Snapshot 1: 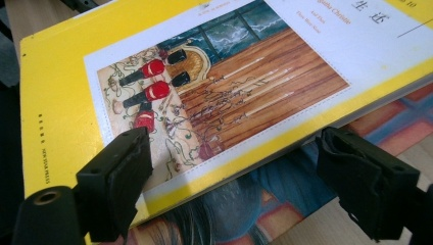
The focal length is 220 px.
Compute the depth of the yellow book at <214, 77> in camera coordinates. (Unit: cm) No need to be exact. Looks like 12cm.
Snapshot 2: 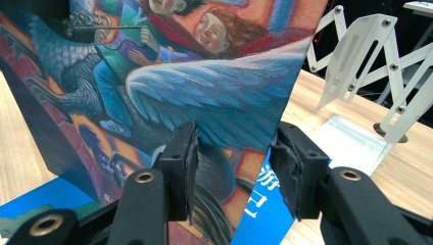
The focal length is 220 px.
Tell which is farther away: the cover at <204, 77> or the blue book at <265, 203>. The blue book is deeper.
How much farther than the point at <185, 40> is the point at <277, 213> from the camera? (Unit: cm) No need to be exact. That's about 13cm.
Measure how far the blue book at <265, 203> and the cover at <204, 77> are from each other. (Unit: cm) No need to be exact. 18cm
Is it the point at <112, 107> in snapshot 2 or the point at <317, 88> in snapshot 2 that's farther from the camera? The point at <317, 88> in snapshot 2 is the farther one.
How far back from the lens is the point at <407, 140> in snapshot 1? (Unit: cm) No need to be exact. The depth is 10cm.
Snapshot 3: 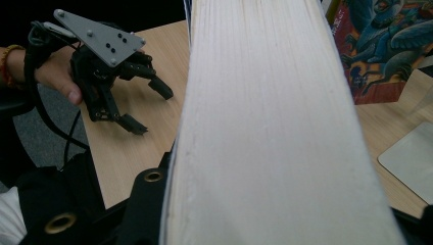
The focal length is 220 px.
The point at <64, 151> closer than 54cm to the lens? Nope
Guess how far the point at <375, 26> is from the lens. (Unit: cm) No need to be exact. It's 28cm away.
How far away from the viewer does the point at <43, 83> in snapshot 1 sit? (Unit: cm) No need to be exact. Around 13cm.
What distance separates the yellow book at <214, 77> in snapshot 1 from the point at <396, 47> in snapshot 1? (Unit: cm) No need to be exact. They're about 9cm apart.
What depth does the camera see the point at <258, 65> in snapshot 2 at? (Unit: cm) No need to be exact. The camera is 8cm from the point at <258, 65> in snapshot 2.
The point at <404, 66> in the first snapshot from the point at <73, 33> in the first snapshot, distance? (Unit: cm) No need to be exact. Somewhere around 20cm.
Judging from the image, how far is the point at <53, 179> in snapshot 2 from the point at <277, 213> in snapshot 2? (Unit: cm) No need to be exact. They're about 22cm apart.
